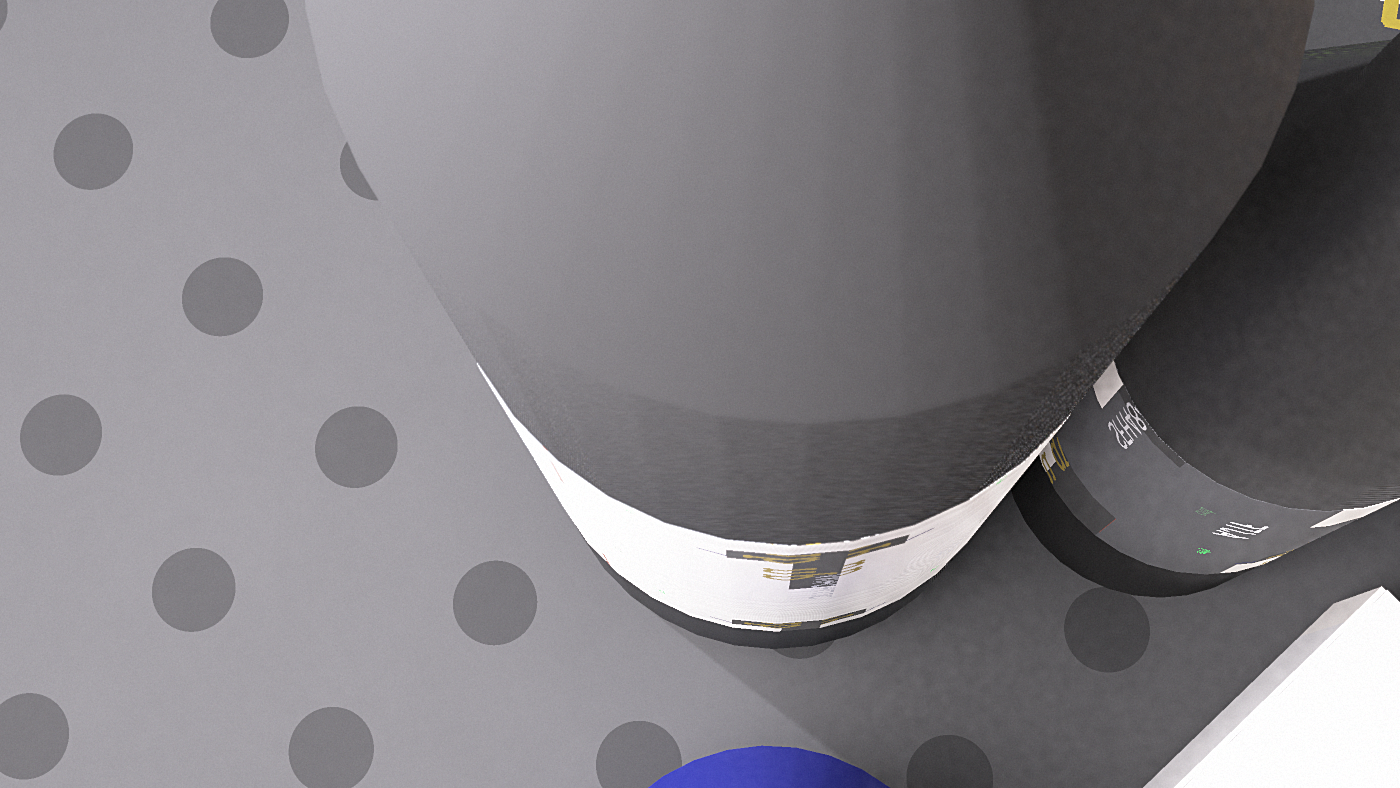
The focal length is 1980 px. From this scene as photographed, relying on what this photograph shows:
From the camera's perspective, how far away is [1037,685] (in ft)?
1.27

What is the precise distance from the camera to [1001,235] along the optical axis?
0.491ft

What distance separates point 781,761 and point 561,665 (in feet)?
0.37

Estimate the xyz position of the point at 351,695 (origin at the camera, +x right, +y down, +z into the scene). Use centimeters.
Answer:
(-6.9, 5.9, 39.1)

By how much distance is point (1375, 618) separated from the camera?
35.7cm

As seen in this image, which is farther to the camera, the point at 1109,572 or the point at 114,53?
the point at 114,53

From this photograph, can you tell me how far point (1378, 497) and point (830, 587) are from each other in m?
0.08

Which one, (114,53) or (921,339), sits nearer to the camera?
(921,339)

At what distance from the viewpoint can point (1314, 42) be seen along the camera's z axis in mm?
338

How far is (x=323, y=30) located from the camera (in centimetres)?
16.8

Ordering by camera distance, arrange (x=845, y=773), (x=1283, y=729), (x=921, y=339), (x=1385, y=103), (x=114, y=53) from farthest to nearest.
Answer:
1. (x=114, y=53)
2. (x=1283, y=729)
3. (x=845, y=773)
4. (x=1385, y=103)
5. (x=921, y=339)

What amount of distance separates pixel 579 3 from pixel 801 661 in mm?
267

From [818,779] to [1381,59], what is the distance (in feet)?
0.41

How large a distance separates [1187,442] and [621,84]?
154 millimetres

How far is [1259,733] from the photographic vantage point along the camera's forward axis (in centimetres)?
35.3

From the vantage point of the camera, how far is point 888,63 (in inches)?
5.27

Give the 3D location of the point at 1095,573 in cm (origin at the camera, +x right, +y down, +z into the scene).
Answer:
(7.6, 3.5, 38.2)

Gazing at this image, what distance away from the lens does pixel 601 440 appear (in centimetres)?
19.8

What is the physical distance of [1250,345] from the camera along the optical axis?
24.4 centimetres

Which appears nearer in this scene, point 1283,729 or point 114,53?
point 1283,729

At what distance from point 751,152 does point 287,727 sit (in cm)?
27.6

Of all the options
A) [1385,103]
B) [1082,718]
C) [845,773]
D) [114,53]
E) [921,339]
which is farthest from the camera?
[114,53]

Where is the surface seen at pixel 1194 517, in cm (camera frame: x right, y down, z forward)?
(7.6, 1.9, 30.4)
